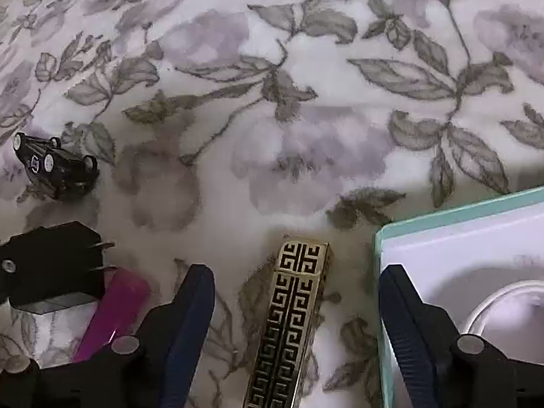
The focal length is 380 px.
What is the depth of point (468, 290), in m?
0.14
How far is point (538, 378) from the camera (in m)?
0.06
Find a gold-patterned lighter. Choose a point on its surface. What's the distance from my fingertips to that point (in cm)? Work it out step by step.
Where the fingertips would meet: pixel (295, 280), depth: about 12.9 cm
Gold-patterned lighter: pixel (288, 338), depth: about 13.9 cm
Forward = object depth - fingertip depth = 13.9 - 12.9 = 1.0 cm
Right of the fingertips: about -0.3 cm
Down from the fingertips: about 2.7 cm
Total distance = sqrt(forward^2 + right^2 + down^2) = sqrt(1.0^2 + (-0.3)^2 + 2.7^2) = 2.9 cm
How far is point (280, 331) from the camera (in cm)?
14.0
